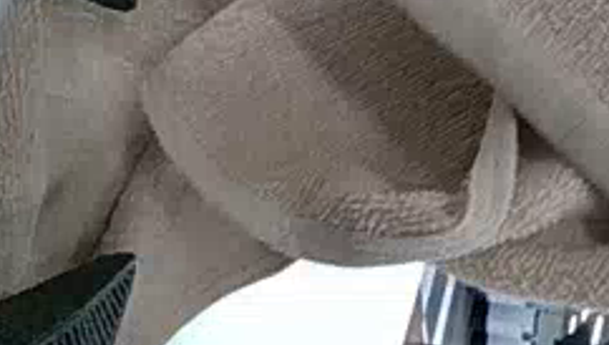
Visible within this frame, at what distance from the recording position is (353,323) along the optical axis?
0.557m

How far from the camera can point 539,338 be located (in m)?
9.006

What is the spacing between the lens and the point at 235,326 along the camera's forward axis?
33.9 centimetres

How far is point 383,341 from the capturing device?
678mm

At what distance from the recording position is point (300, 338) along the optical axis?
0.435 metres

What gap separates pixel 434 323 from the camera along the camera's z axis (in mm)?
5894

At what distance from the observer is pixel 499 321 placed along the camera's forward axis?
8916 millimetres

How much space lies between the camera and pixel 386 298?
0.666 meters
